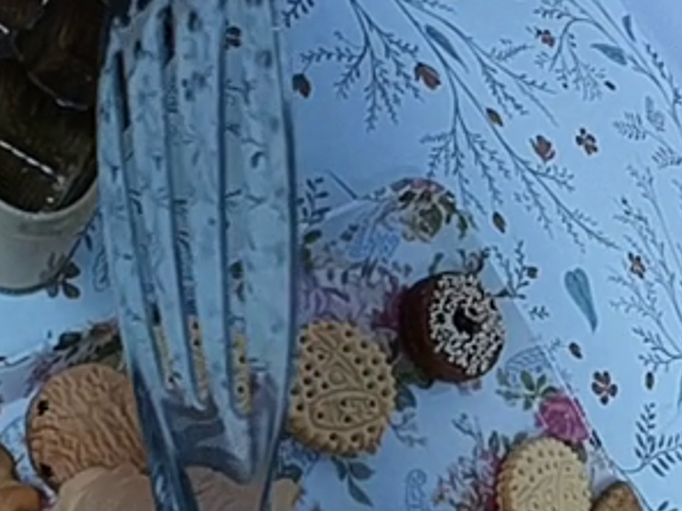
Need depth of the spot at pixel [5, 452] from the camera. Roughly is fine. Don't use digits. Two hundred fourteen millimetres.
Distance of the spot at pixel [77, 164] from the lens? Roughly is fine. Don't use digits. Two hundred thirty-five millimetres.
What's the range from the camera to the spot at pixel [376, 249]? Roughly is fine. Don't use digits. Three hundred sixteen millimetres.
I want to know how far the spot at pixel [567, 371] is from the camera. Roughly is fine. Don't use digits. Three hundred forty-eight millimetres.
does the spot at pixel [667, 210] sit further than 830 millimetres away from the lens Nope.
Give an estimate of the distance between the spot at pixel [77, 164] and the spot at pixel [567, 371]. Roughly is fine. Don't use digits. Two hundred thirty-three millimetres.
Compare the spot at pixel [376, 489] with the spot at pixel [231, 231]: which one is closer to the camera? The spot at pixel [231, 231].
How far from the spot at pixel [376, 249] is the spot at pixel [667, 210]? Roughly is fine. Don't use digits. Two hundred nineteen millimetres.
